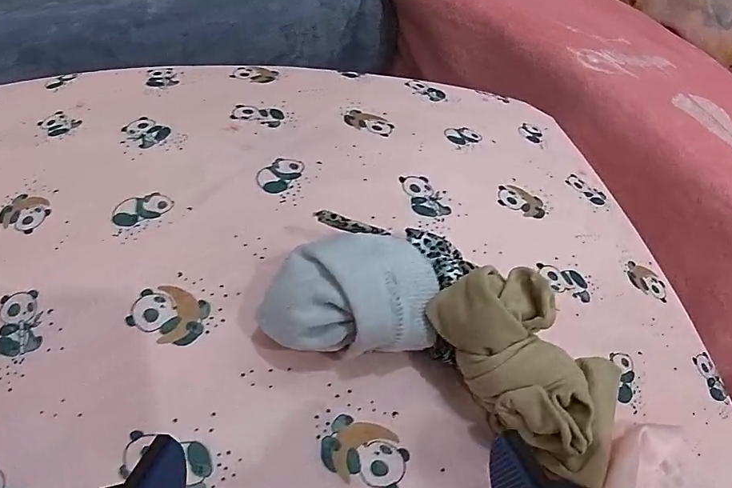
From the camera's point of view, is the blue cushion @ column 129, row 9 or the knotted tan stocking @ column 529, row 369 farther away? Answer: the blue cushion
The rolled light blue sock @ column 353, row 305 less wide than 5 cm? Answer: nope
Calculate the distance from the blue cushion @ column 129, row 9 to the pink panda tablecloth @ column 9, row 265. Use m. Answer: 0.379 m
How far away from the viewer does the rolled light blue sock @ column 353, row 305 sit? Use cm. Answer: 17.3 cm
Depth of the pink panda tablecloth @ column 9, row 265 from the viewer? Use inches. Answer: 7.9 in
